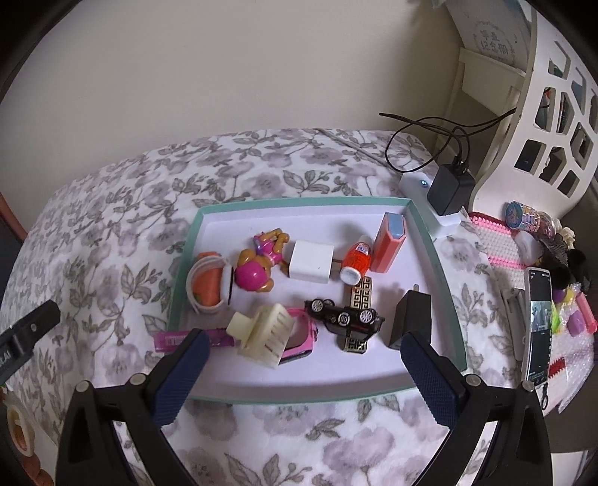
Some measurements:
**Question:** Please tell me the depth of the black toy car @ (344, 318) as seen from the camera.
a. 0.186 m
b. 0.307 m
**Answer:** a

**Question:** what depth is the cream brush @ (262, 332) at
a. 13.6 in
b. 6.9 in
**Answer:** b

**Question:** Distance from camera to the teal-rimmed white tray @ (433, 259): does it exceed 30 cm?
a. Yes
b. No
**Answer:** b

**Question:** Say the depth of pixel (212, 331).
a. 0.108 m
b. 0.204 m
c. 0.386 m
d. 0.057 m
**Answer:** b

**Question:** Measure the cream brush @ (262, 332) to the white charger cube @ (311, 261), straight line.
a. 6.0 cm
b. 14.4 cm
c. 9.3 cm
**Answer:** c

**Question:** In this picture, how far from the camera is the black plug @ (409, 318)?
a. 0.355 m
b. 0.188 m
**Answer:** b

